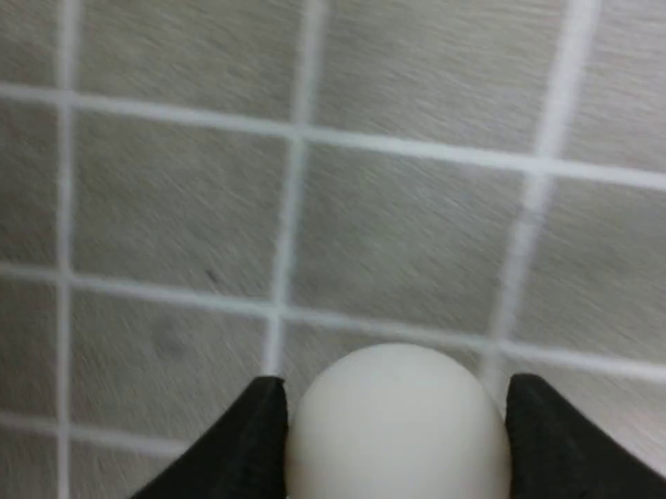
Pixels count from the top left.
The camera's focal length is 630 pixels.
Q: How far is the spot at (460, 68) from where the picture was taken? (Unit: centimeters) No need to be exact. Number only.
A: 14
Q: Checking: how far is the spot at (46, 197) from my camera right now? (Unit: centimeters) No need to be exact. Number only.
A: 17
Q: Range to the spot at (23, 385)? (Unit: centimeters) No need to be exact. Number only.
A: 18
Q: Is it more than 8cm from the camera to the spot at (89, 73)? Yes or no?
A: yes
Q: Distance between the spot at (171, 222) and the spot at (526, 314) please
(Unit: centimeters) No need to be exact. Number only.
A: 9
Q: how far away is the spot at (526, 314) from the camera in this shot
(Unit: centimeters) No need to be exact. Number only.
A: 16
